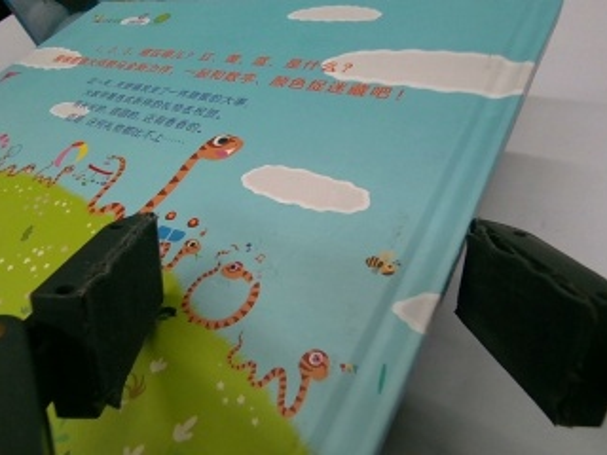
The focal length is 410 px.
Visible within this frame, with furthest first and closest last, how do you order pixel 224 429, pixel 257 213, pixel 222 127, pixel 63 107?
pixel 63 107, pixel 222 127, pixel 257 213, pixel 224 429

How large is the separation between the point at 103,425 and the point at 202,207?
5.8 cm

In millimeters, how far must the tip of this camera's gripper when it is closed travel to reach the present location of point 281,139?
38

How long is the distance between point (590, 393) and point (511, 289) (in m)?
0.02

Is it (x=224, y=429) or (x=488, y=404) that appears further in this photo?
(x=488, y=404)

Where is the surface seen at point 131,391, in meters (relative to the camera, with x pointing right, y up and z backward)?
(-0.035, -0.034, -0.082)

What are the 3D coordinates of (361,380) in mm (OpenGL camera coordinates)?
(10, -27, -75)

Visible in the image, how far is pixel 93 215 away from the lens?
12.7 centimetres

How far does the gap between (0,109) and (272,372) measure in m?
0.21

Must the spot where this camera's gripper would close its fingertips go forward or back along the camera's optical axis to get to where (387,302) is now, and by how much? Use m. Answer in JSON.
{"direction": "back", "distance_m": 0.030}

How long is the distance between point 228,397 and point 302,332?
0.02m

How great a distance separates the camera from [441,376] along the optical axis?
0.13 m

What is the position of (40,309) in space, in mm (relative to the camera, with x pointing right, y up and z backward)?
(-41, -13, -61)

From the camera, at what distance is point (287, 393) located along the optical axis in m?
0.08

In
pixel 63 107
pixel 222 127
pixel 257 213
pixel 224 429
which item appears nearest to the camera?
pixel 224 429

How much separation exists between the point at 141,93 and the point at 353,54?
9.2cm

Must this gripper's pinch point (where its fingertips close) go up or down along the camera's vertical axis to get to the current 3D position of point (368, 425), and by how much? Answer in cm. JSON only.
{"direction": "down", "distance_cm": 2.7}

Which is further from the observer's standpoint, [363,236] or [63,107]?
[63,107]

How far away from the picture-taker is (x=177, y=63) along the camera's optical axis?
184mm

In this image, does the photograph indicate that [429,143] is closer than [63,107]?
Yes

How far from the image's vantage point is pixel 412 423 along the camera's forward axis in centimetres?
12.4

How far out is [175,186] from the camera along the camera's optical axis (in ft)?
0.41

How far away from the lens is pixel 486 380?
129 millimetres

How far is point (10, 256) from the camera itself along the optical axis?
4.87 inches

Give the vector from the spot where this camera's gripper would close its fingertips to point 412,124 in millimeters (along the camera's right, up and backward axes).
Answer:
(28, 34, -1)

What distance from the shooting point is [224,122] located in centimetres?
14.6

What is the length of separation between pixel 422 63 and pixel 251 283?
94mm
